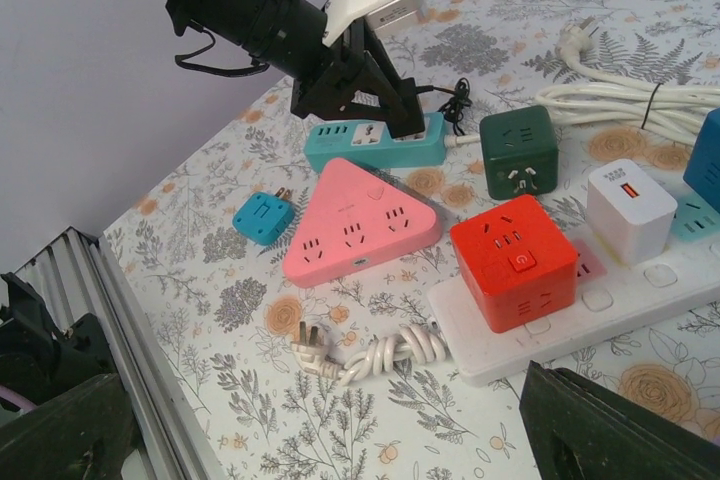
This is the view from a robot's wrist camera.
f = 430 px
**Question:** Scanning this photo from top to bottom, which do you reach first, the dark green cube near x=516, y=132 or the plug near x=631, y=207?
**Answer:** the dark green cube

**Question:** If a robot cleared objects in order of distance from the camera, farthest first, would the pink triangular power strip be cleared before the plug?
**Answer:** yes

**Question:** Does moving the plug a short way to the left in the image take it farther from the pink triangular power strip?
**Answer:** no

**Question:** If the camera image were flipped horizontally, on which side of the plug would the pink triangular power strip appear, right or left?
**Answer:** right

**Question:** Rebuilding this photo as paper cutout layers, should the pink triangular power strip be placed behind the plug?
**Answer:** yes

